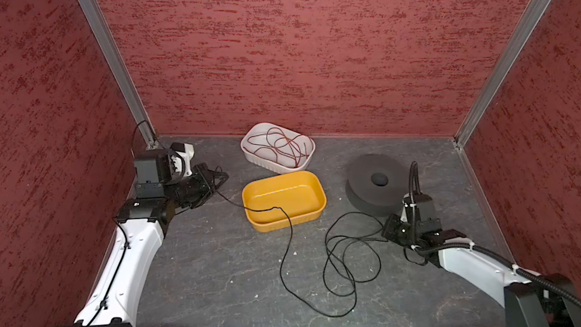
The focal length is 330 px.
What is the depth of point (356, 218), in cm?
102.0
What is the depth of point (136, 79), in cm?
108.7
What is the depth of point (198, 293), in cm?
87.4
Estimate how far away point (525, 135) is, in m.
0.94
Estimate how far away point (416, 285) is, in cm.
89.0
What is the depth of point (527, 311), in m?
0.44
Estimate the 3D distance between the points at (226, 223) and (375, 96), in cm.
65.2
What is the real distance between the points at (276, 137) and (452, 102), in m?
0.63
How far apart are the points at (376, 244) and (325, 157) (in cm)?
36.4
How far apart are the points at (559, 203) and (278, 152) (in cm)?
82.6
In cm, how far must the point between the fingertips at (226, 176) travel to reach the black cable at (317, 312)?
42.0
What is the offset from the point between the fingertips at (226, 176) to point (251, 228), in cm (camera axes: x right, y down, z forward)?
3.9, 16.3, 18.7
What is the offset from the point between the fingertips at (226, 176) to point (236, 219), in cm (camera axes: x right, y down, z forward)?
-1.2, 14.2, 22.0
